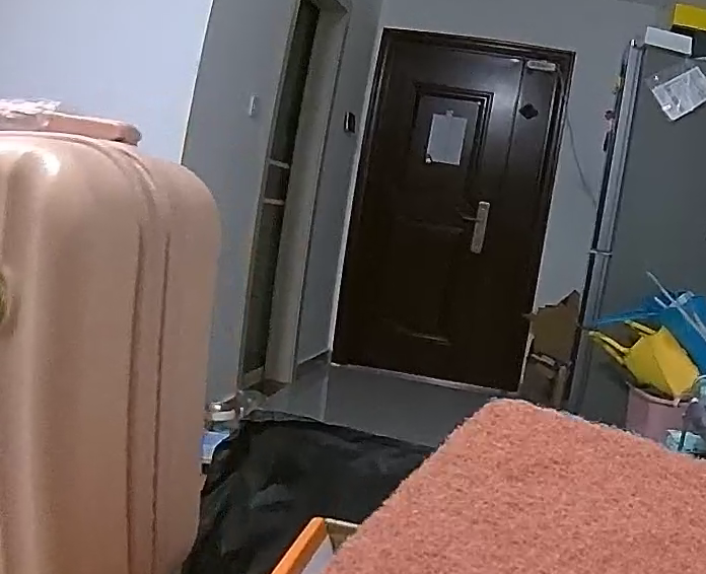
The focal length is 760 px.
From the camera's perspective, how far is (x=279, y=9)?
3.10 metres

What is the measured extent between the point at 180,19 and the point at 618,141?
1635 millimetres

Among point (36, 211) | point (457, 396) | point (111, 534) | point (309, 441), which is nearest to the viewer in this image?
point (36, 211)

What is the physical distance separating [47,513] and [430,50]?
457.3 cm

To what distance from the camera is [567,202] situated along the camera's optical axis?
440.3cm

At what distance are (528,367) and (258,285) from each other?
1.72 meters

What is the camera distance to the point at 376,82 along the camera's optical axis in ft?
15.16

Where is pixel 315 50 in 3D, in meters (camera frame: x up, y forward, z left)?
(1.276, 3.964, 0.233)

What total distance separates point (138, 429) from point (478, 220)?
433.0 centimetres

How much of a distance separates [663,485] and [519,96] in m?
4.54

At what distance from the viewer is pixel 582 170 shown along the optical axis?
4.37 m

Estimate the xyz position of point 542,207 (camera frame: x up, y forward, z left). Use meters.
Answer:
(0.492, 4.443, -1.113)

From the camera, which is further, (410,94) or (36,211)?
(410,94)

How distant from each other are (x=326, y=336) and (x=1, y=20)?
2.84m

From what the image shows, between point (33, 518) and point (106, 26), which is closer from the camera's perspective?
point (33, 518)

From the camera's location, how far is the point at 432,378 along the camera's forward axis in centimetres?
467.0

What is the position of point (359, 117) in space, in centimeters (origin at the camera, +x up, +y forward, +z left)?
(103.9, 457.9, -1.6)

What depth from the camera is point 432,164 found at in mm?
4569

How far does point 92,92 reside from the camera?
259.9 cm

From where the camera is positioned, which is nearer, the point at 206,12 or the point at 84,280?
the point at 84,280

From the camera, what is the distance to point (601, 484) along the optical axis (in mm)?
145

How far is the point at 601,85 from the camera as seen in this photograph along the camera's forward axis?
14.068 feet

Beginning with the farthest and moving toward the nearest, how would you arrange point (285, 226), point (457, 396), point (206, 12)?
point (457, 396) → point (285, 226) → point (206, 12)
